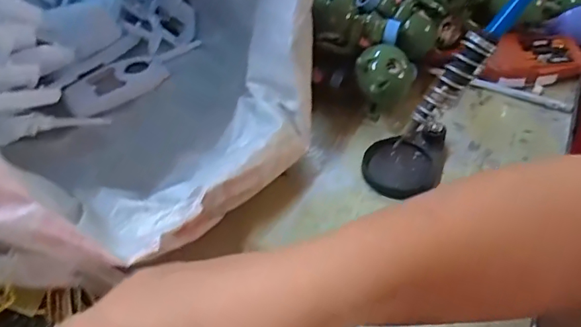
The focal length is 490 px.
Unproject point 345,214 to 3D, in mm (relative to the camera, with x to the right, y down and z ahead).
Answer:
(48, 45, 423)

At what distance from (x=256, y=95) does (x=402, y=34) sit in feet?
0.565

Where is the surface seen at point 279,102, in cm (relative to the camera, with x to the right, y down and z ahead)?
(-1.0, -5.4, 43.1)

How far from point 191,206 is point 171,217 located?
0.018 metres

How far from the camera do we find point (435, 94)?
16.32 inches

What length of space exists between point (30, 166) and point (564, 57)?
1.814ft

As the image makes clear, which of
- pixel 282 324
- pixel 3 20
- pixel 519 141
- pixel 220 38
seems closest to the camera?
pixel 282 324

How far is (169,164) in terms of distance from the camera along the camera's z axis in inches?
18.85

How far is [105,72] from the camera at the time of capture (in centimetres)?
53.7

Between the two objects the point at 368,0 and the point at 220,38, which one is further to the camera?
the point at 220,38

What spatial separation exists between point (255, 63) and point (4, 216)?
0.240m

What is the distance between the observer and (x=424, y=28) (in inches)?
19.71

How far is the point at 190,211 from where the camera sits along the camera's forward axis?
366 millimetres

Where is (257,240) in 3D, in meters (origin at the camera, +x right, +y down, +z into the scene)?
(-0.029, 0.066, 0.414)

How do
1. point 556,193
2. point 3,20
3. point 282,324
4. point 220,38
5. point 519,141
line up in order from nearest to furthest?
point 282,324
point 556,193
point 3,20
point 519,141
point 220,38

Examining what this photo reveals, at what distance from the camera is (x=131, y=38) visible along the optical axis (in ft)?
1.883

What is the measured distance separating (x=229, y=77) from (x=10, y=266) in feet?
0.999

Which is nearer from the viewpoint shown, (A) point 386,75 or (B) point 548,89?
(A) point 386,75

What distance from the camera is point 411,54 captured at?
0.514 metres

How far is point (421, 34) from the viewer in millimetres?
504

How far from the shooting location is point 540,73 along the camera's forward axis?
51.1cm

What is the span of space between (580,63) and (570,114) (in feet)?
0.215

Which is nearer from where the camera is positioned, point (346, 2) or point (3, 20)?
point (3, 20)
